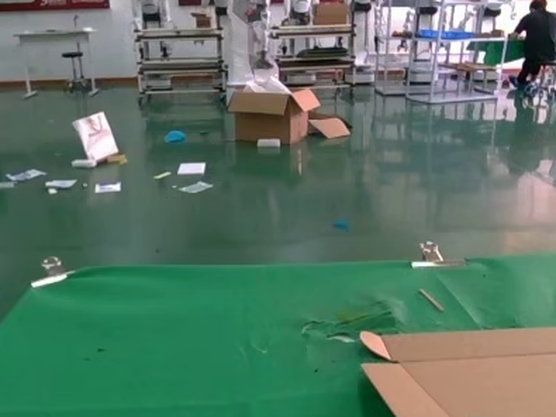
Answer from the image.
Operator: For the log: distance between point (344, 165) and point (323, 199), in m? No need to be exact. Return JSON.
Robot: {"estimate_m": 0.66}
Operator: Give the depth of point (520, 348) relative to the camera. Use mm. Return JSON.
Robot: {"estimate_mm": 606}
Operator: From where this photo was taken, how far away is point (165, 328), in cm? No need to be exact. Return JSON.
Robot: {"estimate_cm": 67}
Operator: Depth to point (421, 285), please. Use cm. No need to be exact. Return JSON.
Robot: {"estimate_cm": 79}
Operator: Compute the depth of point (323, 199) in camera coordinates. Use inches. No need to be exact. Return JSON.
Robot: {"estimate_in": 127}
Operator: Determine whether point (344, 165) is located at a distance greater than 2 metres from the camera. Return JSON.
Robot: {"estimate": true}
